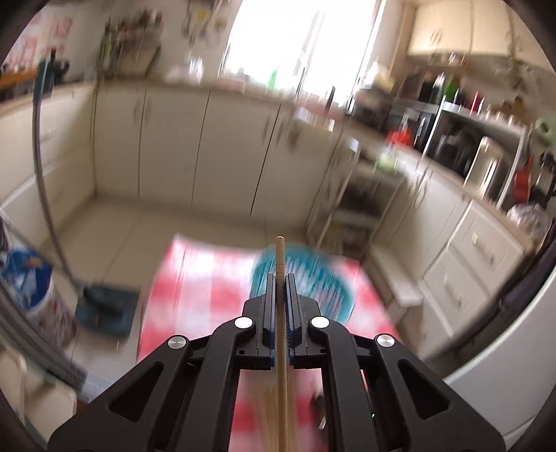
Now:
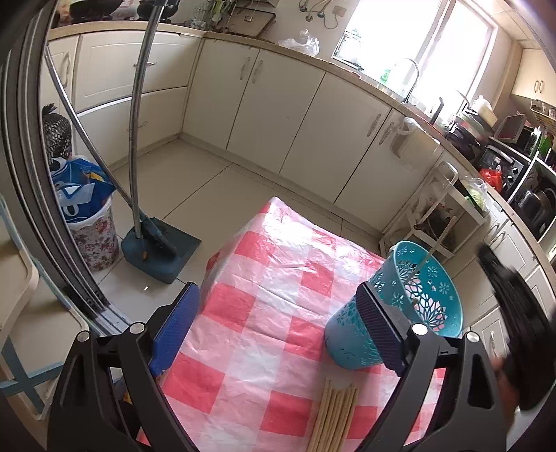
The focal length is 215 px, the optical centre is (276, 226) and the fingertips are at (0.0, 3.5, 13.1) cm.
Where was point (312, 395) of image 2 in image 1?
[249, 399]
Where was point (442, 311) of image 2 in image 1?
[337, 296]
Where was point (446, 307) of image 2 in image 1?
[340, 292]
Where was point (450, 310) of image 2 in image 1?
[345, 292]
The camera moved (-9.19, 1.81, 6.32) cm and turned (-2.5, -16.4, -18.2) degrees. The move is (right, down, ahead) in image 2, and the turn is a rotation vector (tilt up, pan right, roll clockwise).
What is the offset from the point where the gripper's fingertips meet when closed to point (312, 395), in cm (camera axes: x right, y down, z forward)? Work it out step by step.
Match in image 1: (249, 399)
Lens distortion: too large to triangulate
Depth ~ 20.3 cm
Right of the camera ~ 4.5 cm
Down from the camera ~ 21.1 cm
Offset = (right, down, depth) - fingertips = (4.5, 21.1, 20.3) - (0.0, 3.5, 13.1) = (4.5, 17.6, 7.2) cm
Between the fingers? no
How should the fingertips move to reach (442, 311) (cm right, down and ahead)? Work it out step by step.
Match in image 1: (337, 296)
Lens distortion: too large to triangulate
Depth ~ 20.2 cm
Right of the camera ~ 21.8 cm
Down from the camera ~ 11.1 cm
Offset = (right, down, depth) - fingertips = (21.8, 11.1, 20.2) - (0.0, 3.5, 13.1) = (21.8, 7.6, 7.1) cm
Between the fingers? no
